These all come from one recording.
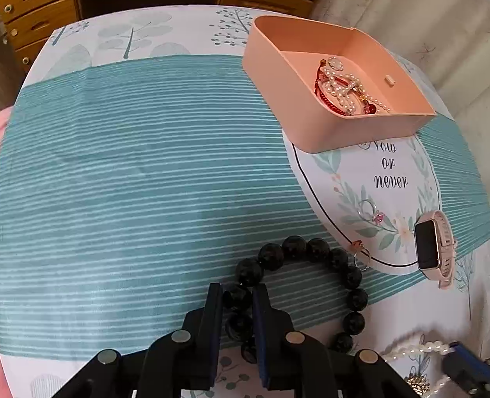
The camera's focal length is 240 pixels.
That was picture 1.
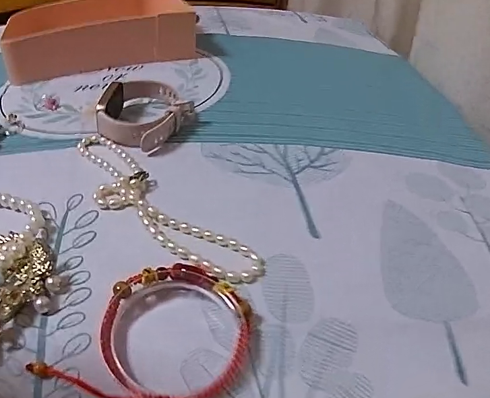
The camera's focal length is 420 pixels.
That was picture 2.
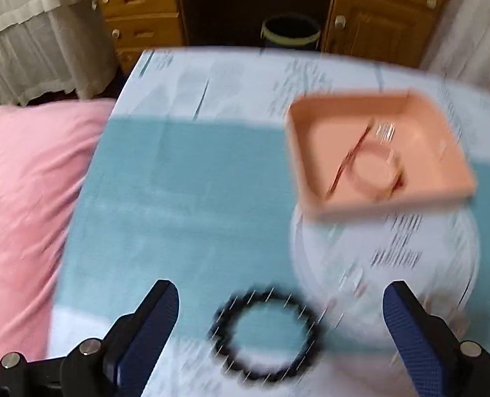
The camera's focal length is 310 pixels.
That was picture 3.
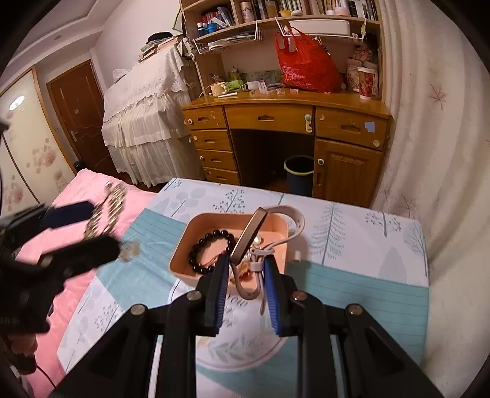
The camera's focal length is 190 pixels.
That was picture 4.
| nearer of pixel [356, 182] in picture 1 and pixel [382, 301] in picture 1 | pixel [382, 301] in picture 1 |
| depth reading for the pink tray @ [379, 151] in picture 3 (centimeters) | 30.9 |
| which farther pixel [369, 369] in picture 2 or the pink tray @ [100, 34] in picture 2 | pink tray @ [100, 34] in picture 2 |
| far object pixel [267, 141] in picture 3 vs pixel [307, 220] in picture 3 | pixel [267, 141] in picture 3 |
